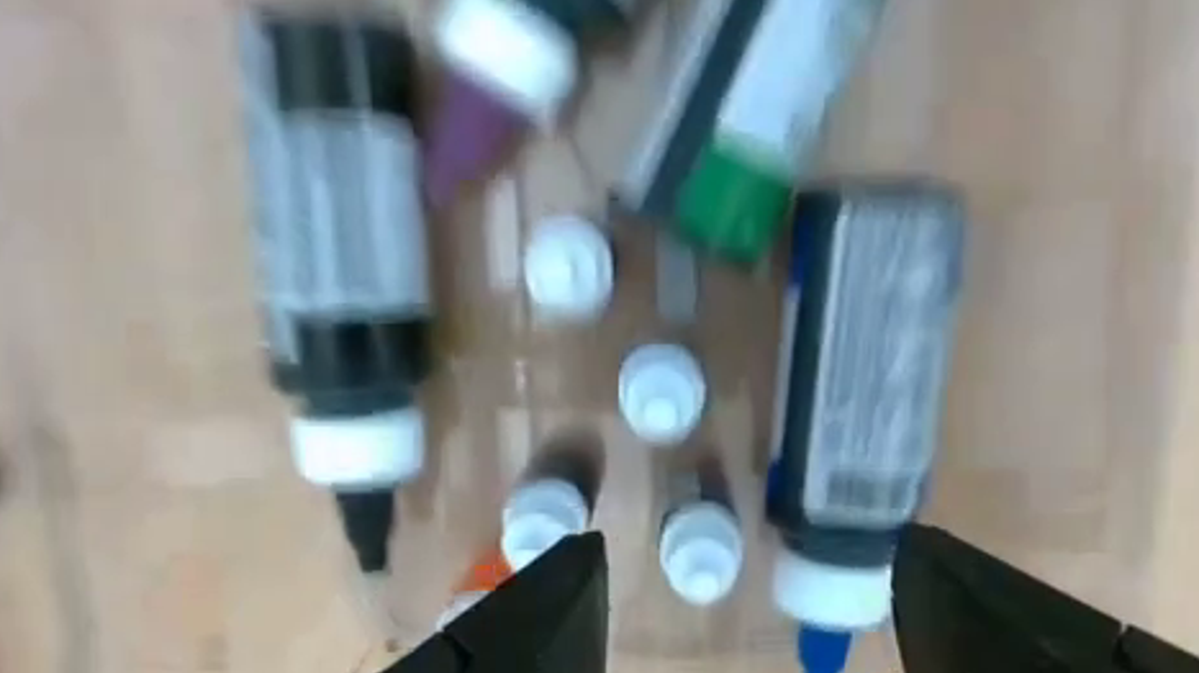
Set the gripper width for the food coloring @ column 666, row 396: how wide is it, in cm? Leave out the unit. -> 1.8
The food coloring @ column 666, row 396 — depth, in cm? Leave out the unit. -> 17.6
